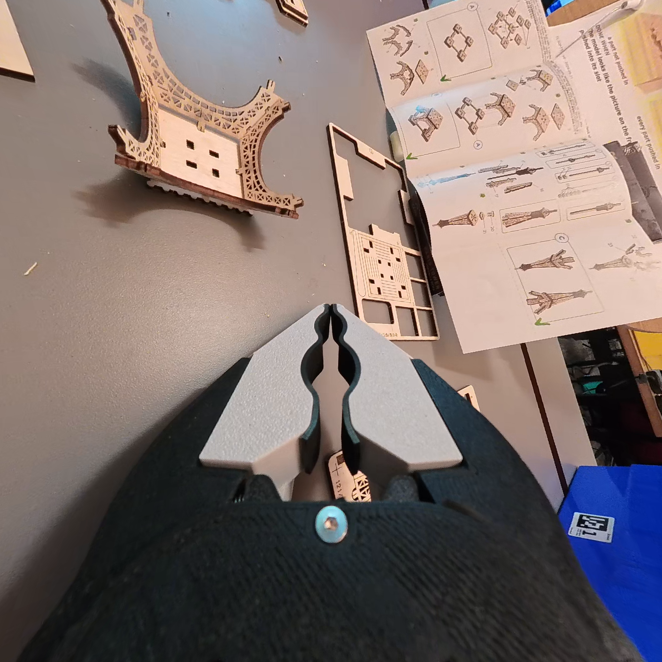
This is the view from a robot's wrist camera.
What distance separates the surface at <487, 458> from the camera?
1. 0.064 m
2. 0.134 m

1.

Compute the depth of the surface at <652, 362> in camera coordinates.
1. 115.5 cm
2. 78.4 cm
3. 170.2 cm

1.

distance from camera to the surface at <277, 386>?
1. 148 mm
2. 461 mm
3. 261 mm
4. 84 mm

4.

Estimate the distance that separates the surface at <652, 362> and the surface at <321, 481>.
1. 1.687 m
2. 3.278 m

1.

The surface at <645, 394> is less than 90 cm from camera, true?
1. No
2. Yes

1.

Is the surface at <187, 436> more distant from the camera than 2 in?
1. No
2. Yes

2.

